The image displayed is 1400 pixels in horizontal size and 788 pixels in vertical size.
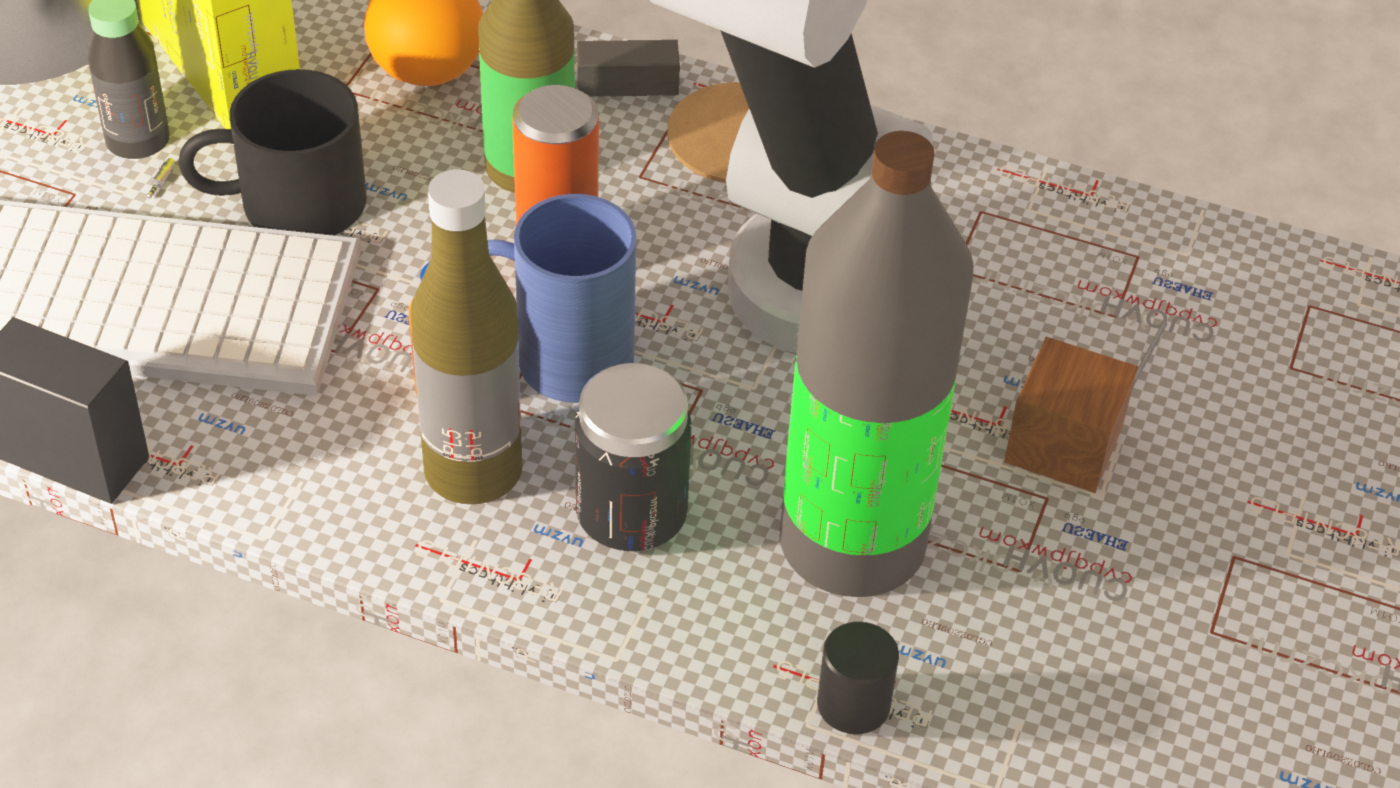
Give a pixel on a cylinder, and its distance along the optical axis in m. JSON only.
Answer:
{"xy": [857, 677], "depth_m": 1.272}

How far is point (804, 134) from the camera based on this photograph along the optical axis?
4.371 ft

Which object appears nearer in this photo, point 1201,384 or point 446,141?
point 1201,384

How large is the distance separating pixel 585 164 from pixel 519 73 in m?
0.094

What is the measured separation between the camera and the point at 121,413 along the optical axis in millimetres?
1373

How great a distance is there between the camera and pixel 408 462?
142.9 cm

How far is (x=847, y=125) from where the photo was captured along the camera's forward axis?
134.2 centimetres

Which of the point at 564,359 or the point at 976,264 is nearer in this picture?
the point at 564,359

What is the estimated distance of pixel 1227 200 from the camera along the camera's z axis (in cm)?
272.0

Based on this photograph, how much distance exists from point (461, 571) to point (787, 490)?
197mm

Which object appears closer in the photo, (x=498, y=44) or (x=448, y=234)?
(x=448, y=234)

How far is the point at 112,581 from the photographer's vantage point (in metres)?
2.304

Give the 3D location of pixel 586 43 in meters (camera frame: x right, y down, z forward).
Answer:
(-0.080, -0.246, 1.650)

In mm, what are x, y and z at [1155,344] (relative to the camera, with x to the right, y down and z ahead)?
(293, -32, 1513)

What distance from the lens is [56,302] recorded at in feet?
4.871

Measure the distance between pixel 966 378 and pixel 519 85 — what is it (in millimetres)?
343

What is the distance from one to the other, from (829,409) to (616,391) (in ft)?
0.456

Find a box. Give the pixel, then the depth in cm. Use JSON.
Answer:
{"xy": [68, 411], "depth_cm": 134.6}

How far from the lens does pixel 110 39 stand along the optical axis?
1531mm
